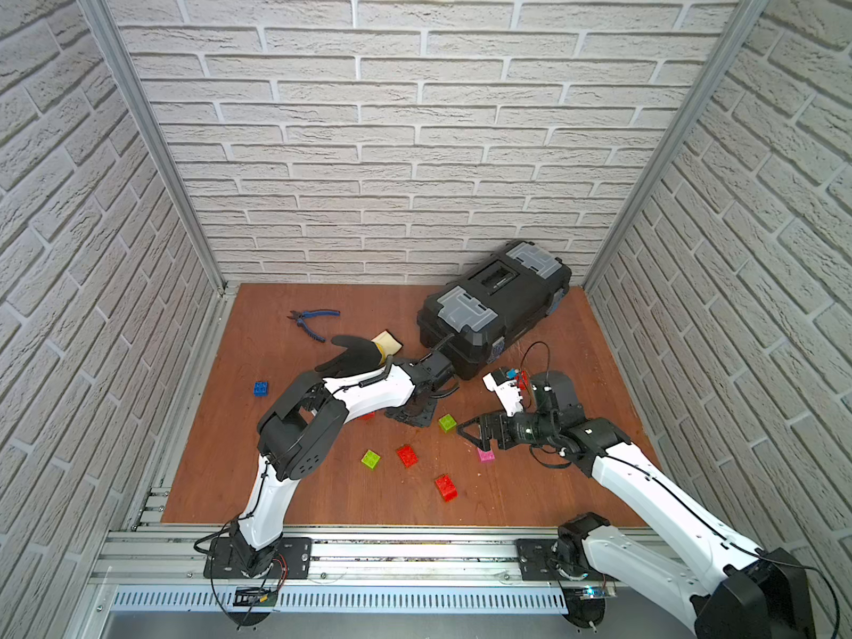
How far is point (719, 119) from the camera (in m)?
0.785
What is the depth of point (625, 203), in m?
1.042
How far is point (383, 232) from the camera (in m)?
1.125
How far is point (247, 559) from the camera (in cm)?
63.7
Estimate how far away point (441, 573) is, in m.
0.746
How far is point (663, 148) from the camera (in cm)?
90.0
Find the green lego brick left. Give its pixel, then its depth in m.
(370, 459), 0.869 m
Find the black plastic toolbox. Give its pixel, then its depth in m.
(463, 326), 0.905 m
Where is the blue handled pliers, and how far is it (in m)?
(300, 318), 1.125 m
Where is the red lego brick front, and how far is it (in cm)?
(448, 490), 83.2 cm
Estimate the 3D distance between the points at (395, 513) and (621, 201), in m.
0.987
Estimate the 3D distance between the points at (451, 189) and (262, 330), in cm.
65.6
